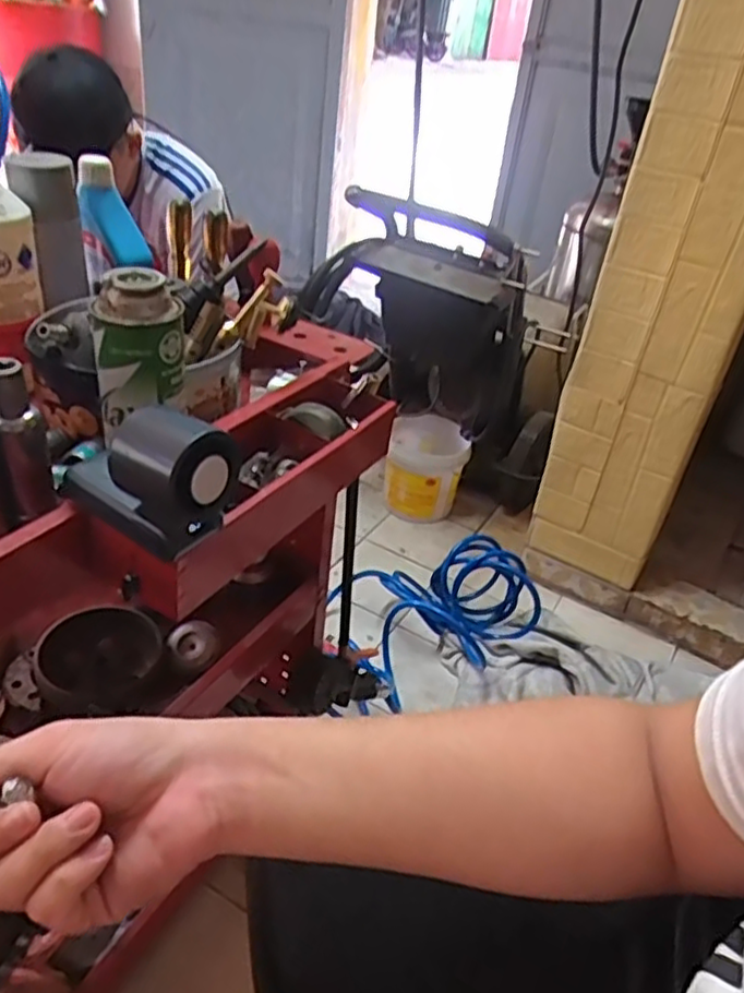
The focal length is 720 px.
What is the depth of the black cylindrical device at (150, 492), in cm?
45.4
